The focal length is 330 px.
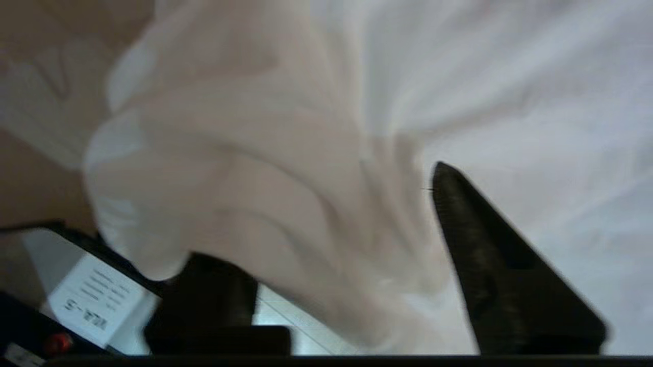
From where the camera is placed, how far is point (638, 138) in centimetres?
25.3

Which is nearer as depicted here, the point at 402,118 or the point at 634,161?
the point at 402,118

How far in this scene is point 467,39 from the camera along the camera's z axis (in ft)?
0.750

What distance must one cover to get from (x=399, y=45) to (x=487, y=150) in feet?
0.357

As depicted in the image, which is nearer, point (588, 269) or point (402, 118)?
point (402, 118)

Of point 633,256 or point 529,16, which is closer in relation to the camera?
point 529,16

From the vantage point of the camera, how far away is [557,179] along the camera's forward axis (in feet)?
0.866

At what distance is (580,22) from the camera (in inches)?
8.86

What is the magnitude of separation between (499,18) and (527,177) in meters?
0.123

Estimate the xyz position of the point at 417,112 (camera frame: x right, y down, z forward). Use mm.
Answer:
(57, -46, 210)

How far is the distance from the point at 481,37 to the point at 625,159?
15.4 cm

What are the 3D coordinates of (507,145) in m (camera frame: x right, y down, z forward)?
(0.139, -0.031, 0.256)

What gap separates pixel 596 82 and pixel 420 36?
13.5 centimetres

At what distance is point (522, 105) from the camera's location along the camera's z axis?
24.4 cm

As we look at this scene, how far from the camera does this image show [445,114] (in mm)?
231

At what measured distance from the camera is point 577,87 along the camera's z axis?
238mm

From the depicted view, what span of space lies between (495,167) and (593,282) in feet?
0.452

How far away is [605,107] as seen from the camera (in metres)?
0.243

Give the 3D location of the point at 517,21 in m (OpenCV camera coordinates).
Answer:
(0.128, -0.111, 0.223)

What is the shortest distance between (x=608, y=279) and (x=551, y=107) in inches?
6.33

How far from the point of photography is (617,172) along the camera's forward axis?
0.260 metres
